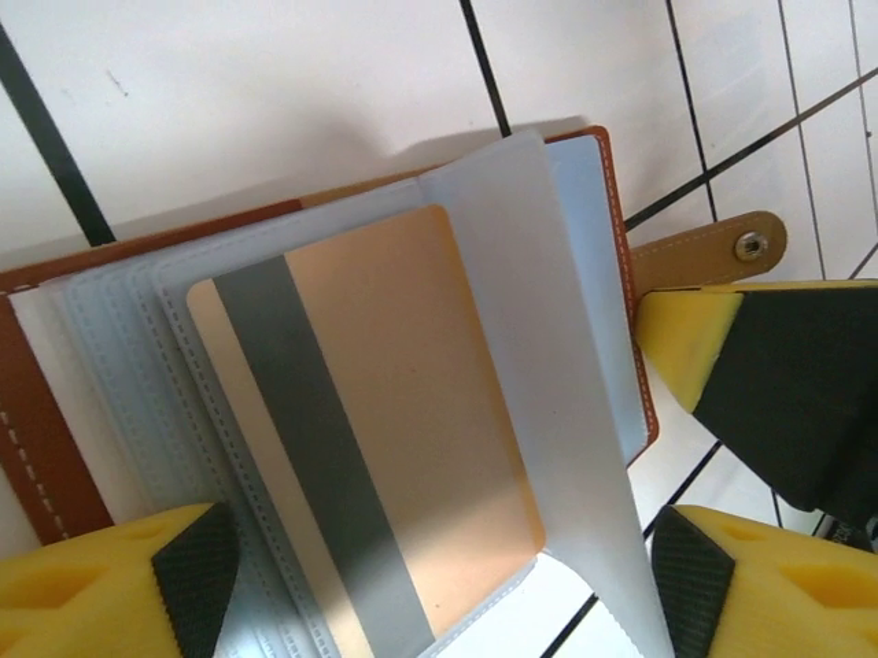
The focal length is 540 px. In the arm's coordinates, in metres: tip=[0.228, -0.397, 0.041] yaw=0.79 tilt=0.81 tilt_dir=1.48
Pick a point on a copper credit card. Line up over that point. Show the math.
Copper credit card: at (384, 411)
Where the gripper would land: (393, 507)
Offset right in the picture ~ -0.003 m
Offset up in the picture ~ 0.018 m
Picture right, in the arm's axes = (cos(yaw), sin(yaw)) = (cos(0.79), sin(0.79)) = (0.704, 0.710)
Picture up, in the arm's axes = (-sin(yaw), cos(yaw)) = (-0.710, 0.704)
Move = offset right * picture right + offset up * picture up = -0.003 * (0.704, 0.710) + 0.018 * (-0.710, 0.704) = (-0.015, 0.011) m
Goal = tip + move = (0.228, -0.397) + (-0.015, 0.011) = (0.213, -0.386) m
Length of the move = sqrt((-0.015)**2 + 0.011**2) = 0.019 m
Lined up before the move (within 0.02 m)? 0.019 < 0.02, so yes
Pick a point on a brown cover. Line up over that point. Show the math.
Brown cover: at (41, 411)
Where the gripper would land: (393, 507)
Offset right in the picture ~ -0.056 m
Offset up in the picture ~ 0.021 m
Picture right, in the arm's axes = (cos(yaw), sin(yaw)) = (cos(0.79), sin(0.79)) = (0.704, 0.710)
Picture up, in the arm's axes = (-sin(yaw), cos(yaw)) = (-0.710, 0.704)
Move = offset right * picture right + offset up * picture up = -0.056 * (0.704, 0.710) + 0.021 * (-0.710, 0.704) = (-0.054, -0.025) m
Goal = tip + move = (0.228, -0.397) + (-0.054, -0.025) = (0.174, -0.422) m
Length of the move = sqrt((-0.054)**2 + (-0.025)**2) = 0.060 m
Lined up before the move (within 0.02 m)? 0.060 >= 0.02, so no
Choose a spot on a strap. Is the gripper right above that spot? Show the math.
Strap: at (714, 247)
Where the gripper would land: (393, 507)
Offset right in the picture ~ 0.116 m
Offset up in the picture ~ 0.063 m
Picture right, in the arm's axes = (cos(yaw), sin(yaw)) = (cos(0.79), sin(0.79)) = (0.704, 0.710)
Picture up, in the arm's axes = (-sin(yaw), cos(yaw)) = (-0.710, 0.704)
Move = offset right * picture right + offset up * picture up = 0.116 * (0.704, 0.710) + 0.063 * (-0.710, 0.704) = (0.037, 0.127) m
Goal = tip + move = (0.228, -0.397) + (0.037, 0.127) = (0.265, -0.270) m
Length of the move = sqrt(0.037**2 + 0.127**2) = 0.132 m
Lined up (within 0.02 m)? 0.132 >= 0.02, so no
